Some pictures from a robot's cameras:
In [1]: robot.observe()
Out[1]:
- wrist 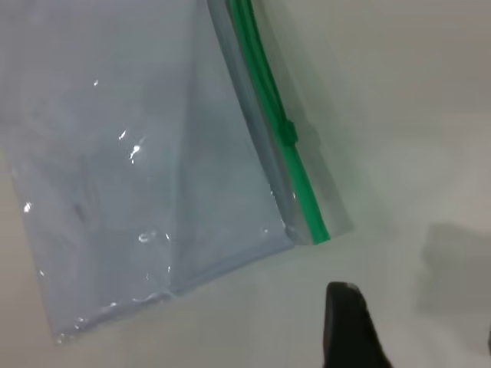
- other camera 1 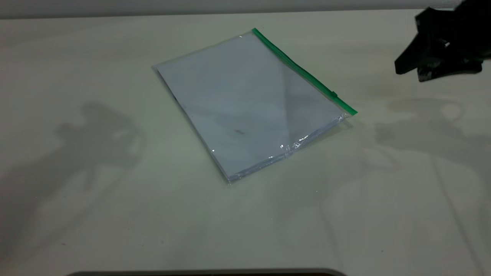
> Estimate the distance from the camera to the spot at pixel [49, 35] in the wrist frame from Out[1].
Roughly 0.360 metres
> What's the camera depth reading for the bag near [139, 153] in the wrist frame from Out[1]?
Roughly 0.320 metres
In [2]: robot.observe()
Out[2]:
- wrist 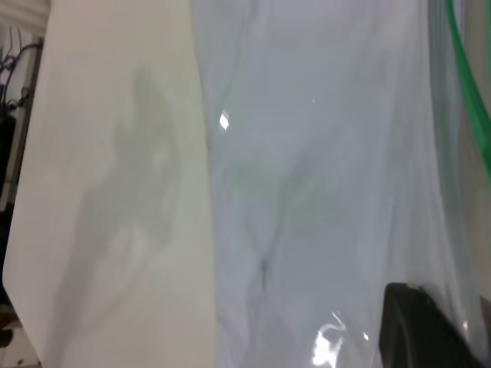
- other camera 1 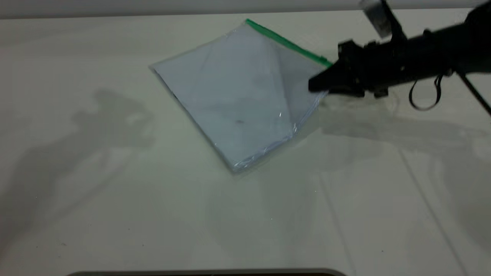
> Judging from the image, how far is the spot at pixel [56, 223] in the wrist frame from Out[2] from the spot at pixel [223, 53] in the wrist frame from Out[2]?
Roughly 0.368 metres
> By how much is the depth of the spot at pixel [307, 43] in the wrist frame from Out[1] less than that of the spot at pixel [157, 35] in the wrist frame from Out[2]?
0.169 metres
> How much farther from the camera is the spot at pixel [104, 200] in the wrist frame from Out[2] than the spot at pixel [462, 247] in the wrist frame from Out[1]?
0.261 metres
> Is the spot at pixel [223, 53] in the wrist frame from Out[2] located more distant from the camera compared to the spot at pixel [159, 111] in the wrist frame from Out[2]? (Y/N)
N
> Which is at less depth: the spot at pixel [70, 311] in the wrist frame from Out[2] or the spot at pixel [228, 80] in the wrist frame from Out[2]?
The spot at pixel [228, 80] in the wrist frame from Out[2]
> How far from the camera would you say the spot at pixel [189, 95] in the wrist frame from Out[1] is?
Roughly 0.300 metres
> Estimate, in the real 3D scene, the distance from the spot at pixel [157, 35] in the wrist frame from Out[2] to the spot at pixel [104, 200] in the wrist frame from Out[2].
Roughly 0.175 metres
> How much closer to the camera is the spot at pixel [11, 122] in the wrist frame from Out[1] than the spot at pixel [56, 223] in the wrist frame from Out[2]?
0.216 metres
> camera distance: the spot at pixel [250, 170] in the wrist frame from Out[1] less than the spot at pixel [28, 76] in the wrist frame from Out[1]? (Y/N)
Y
